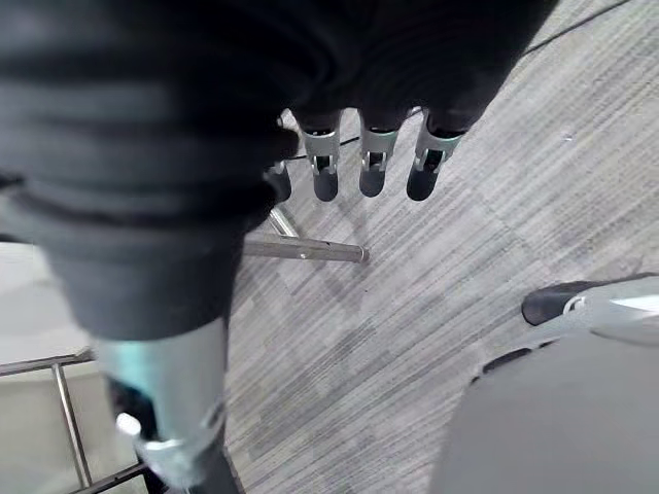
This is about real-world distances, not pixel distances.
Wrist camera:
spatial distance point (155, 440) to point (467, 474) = 123 mm.
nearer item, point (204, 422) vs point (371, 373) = Point (204, 422).
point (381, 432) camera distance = 664 mm.
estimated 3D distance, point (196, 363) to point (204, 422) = 18 mm.
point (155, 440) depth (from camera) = 71 mm.
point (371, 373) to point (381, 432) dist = 124 mm.
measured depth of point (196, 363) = 68 mm.
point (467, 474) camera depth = 128 mm.
